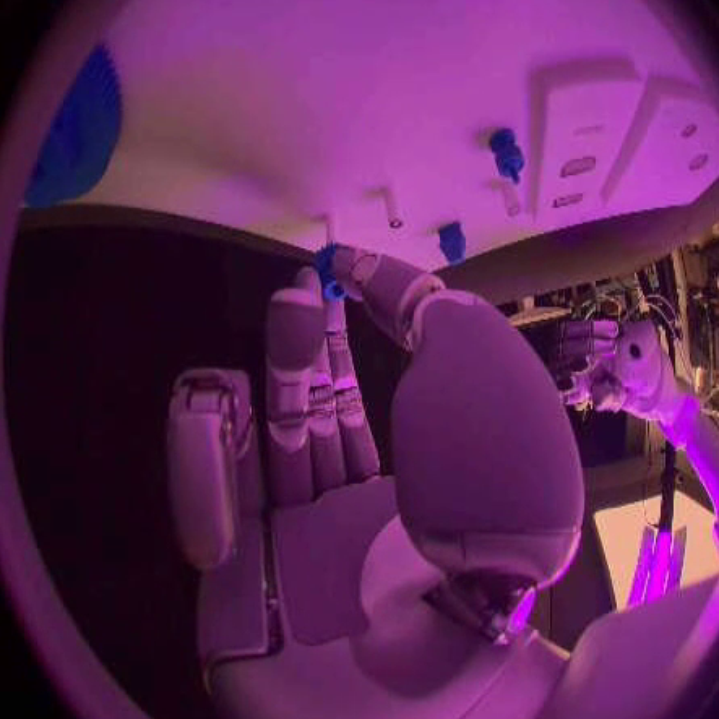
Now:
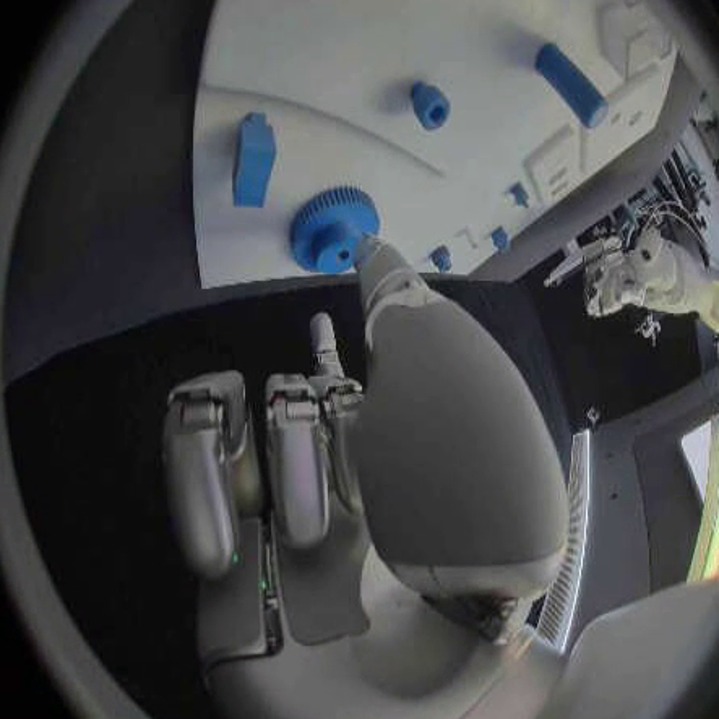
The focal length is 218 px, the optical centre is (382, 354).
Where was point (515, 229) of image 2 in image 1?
[479, 242]
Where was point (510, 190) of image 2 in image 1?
[490, 141]
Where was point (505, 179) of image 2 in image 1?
[485, 94]
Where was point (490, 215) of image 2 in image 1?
[442, 182]
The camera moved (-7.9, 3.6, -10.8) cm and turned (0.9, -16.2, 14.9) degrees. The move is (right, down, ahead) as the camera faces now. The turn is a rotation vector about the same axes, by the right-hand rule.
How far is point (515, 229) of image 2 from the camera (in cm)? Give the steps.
In image 1: (479, 242)
Lens distortion: too large to triangulate
Estimated depth ≈ 27.0 cm
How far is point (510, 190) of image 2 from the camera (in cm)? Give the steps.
In image 1: (490, 141)
Lens distortion: too large to triangulate
Estimated depth ≈ 17.5 cm
